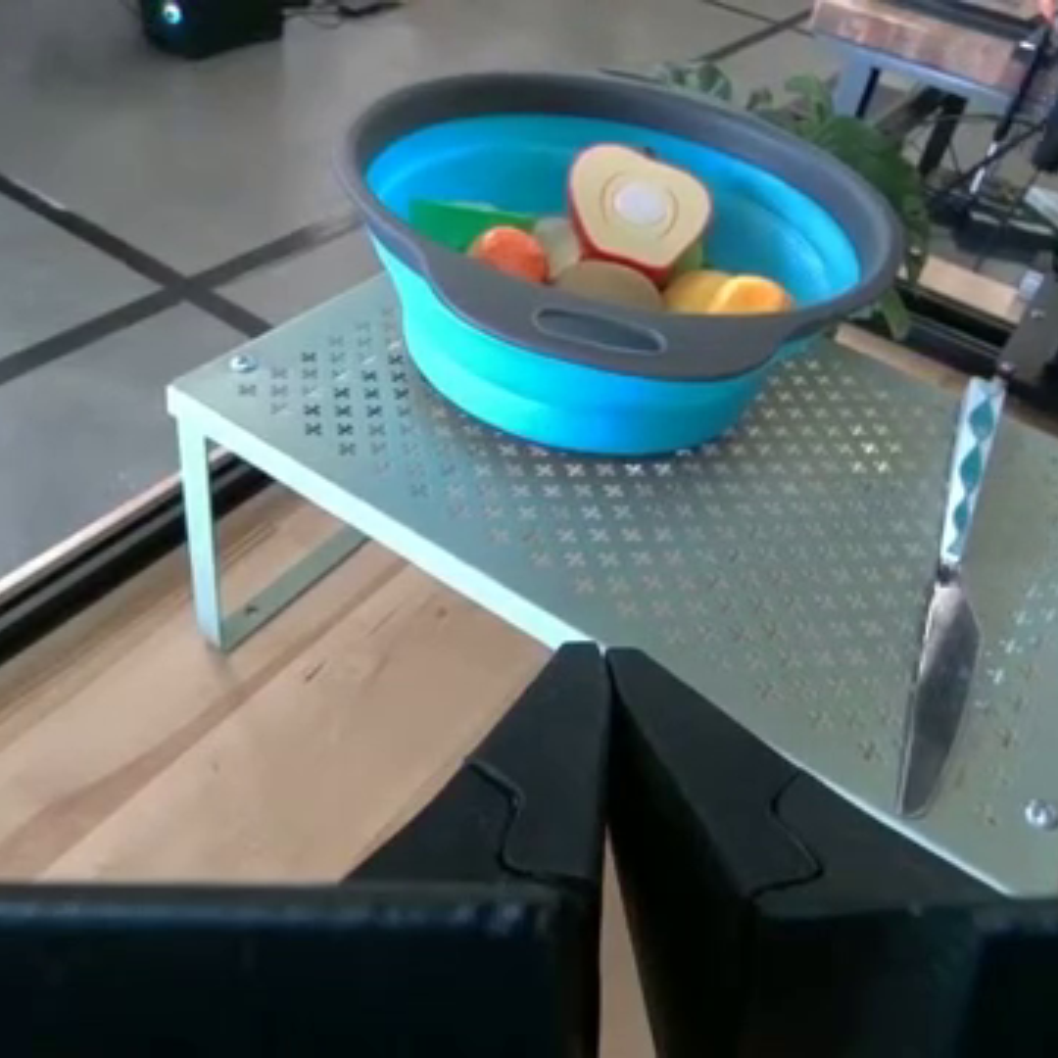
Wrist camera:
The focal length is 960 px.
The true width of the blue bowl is 147 millimetres.
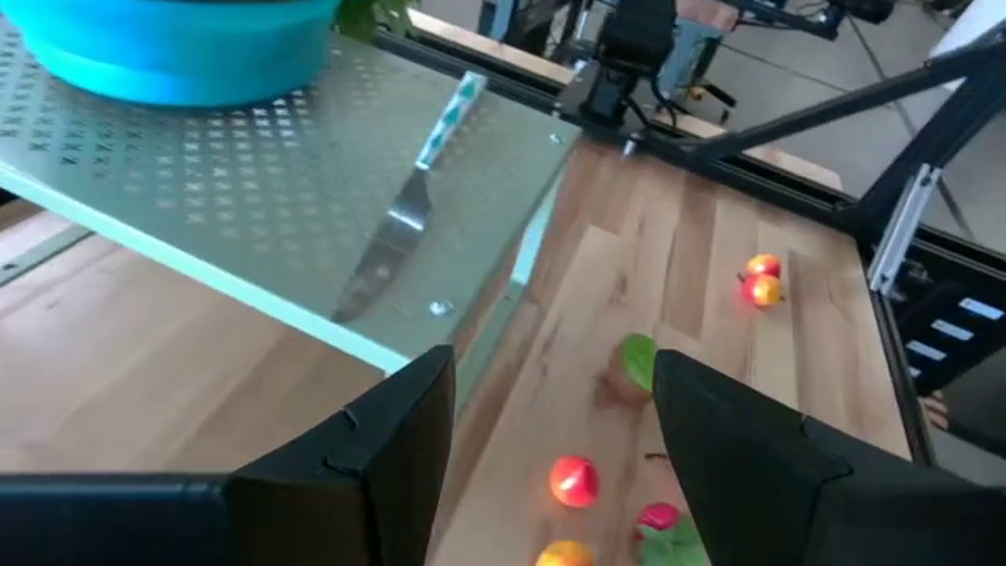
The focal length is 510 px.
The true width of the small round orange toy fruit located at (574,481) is 28 millimetres.
